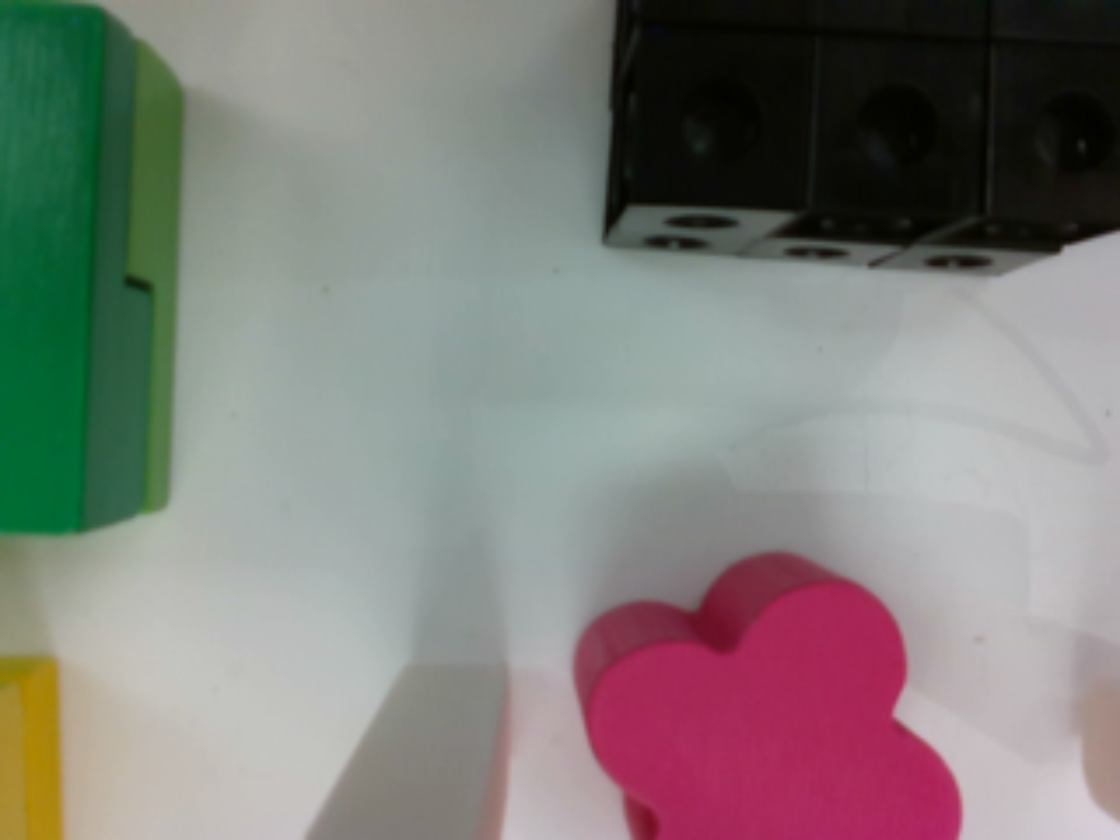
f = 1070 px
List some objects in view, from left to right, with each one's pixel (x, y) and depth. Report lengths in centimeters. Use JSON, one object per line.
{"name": "yellow block", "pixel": [29, 719], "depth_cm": 14.4}
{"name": "green block", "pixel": [75, 334], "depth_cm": 12.2}
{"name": "green block", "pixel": [159, 96], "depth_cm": 14.0}
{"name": "black cube block", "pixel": [712, 148], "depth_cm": 11.9}
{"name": "pink flower-shaped block", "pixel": [761, 712], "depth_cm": 13.0}
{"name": "black cube block", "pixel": [901, 124], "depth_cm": 11.9}
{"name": "black cube block", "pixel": [1055, 138], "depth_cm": 12.0}

